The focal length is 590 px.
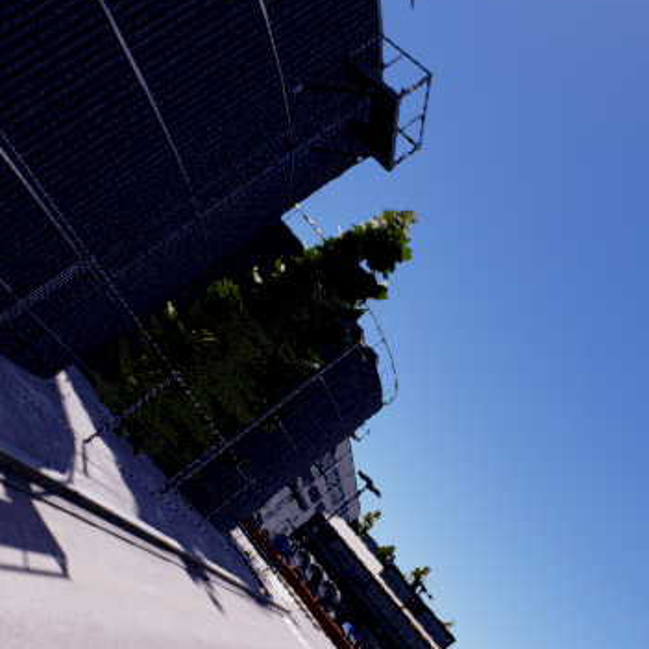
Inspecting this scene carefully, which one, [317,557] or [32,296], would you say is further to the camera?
[317,557]

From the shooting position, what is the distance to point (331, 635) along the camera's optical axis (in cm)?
5253

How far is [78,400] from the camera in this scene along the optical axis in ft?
66.7

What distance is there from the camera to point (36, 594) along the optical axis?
677 centimetres

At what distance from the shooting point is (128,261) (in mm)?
14636

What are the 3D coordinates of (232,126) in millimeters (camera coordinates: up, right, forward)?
(4542, -2217, 14693)

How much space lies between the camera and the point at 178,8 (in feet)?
41.4

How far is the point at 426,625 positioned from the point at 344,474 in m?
20.7

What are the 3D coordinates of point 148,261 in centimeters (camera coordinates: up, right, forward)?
(155, -466, 1586)

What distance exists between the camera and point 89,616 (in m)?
7.70

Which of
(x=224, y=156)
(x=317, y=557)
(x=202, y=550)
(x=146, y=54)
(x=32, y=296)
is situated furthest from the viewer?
(x=317, y=557)

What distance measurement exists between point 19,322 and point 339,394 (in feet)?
65.3

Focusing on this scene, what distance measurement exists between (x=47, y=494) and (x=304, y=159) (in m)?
11.5

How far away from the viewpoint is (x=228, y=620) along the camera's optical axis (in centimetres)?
1639

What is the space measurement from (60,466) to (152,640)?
4910mm

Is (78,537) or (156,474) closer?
(78,537)

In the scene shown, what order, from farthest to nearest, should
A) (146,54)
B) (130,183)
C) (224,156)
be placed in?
(224,156) > (130,183) > (146,54)

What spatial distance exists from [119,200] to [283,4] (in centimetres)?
555

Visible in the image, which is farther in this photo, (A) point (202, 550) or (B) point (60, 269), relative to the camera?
(A) point (202, 550)

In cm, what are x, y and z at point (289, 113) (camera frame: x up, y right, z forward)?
(514, -92, 1569)

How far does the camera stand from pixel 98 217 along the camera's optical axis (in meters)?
13.7

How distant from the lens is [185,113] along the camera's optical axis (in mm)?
13705

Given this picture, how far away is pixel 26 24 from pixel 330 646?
51491mm
